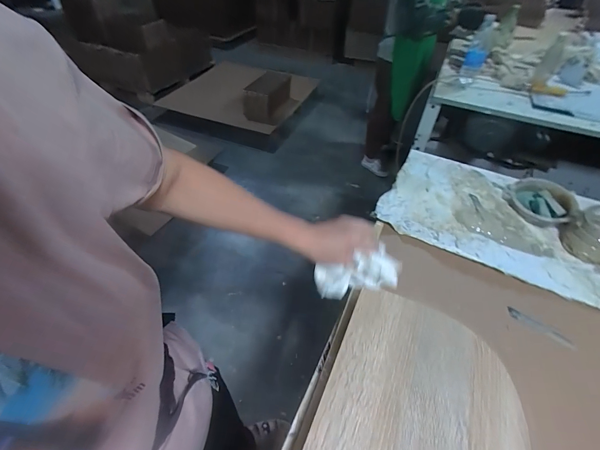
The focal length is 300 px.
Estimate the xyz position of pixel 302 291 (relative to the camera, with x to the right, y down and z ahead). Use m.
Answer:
(0.014, 0.329, 1.510)

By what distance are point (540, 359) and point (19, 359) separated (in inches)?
24.03

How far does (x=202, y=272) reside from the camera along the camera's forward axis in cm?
165.7

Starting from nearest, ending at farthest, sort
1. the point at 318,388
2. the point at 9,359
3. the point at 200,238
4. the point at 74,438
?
1. the point at 9,359
2. the point at 74,438
3. the point at 318,388
4. the point at 200,238

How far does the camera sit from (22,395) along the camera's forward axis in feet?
0.537

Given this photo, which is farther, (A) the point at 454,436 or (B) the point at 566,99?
(B) the point at 566,99

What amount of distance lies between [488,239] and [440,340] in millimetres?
301

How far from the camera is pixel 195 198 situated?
389mm

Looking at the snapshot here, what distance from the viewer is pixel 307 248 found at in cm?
45.4

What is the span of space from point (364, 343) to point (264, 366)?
1.004m

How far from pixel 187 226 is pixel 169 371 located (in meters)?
1.490

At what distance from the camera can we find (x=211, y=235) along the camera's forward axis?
1.739 metres

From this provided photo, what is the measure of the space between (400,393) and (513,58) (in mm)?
1525

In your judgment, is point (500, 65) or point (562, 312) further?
point (500, 65)

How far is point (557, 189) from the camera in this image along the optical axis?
0.678 metres

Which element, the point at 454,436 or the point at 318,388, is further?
the point at 318,388

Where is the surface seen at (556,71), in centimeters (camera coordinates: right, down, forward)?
(100.2, -59.9, 118.2)

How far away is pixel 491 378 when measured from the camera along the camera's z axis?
0.398 meters

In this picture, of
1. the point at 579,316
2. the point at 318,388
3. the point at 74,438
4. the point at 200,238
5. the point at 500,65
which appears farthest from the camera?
the point at 200,238

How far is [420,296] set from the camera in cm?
51.4

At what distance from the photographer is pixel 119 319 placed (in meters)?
0.224

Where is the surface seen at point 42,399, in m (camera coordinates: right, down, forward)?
(-0.145, 0.099, 0.171)

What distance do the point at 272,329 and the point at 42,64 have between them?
1364mm
